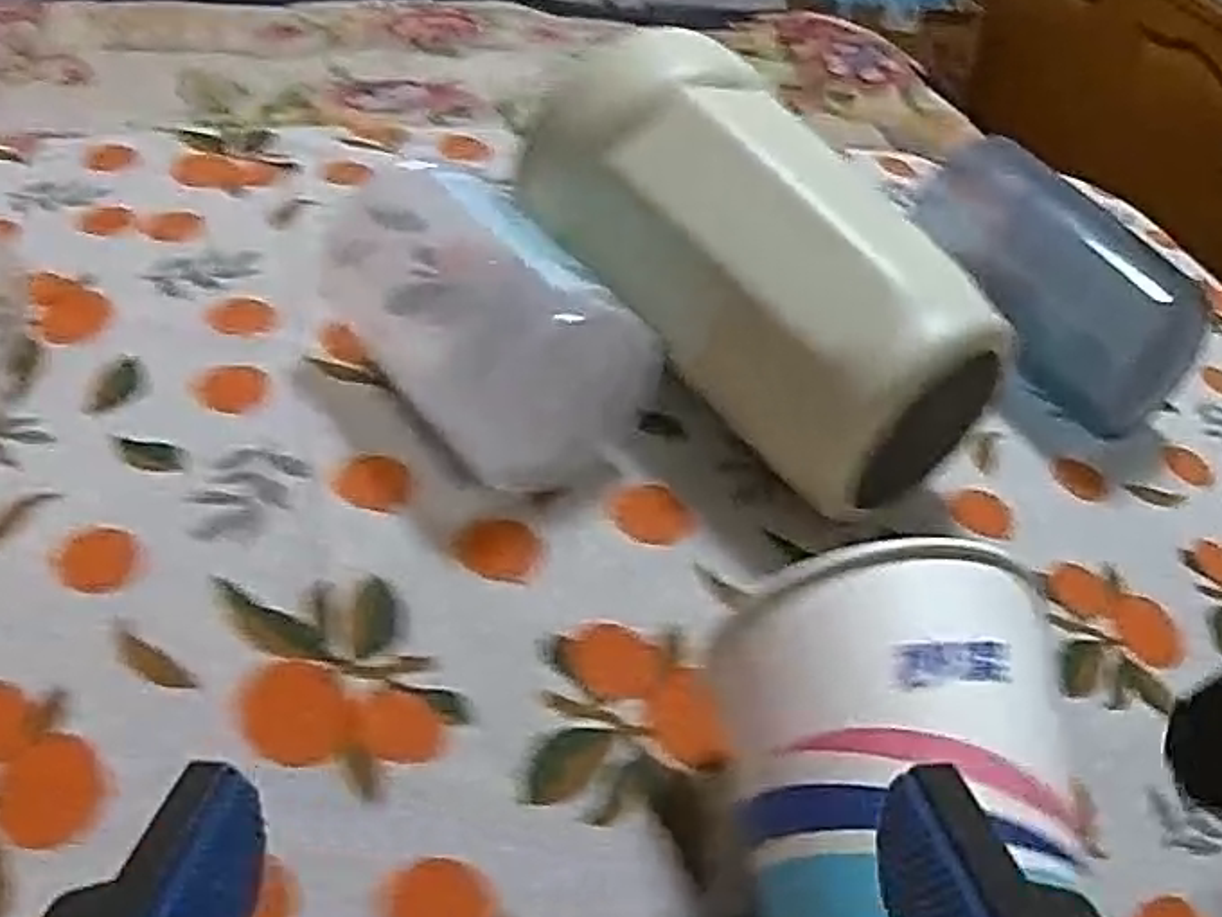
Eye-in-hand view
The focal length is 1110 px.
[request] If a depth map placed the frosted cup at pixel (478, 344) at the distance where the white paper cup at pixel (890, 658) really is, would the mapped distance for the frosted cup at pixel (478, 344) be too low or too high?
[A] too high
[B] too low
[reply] B
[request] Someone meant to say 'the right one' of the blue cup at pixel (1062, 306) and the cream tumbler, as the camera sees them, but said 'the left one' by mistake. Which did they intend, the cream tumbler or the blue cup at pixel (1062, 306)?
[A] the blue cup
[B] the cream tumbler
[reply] A
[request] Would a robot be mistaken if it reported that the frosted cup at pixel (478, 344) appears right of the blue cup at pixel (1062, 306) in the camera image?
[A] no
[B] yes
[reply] B
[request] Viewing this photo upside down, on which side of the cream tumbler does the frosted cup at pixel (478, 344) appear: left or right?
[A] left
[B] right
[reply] B
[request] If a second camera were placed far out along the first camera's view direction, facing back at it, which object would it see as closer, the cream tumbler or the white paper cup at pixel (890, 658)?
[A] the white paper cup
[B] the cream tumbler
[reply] B
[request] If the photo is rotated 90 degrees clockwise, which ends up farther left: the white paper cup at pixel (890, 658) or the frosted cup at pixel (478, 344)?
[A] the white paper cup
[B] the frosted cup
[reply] A
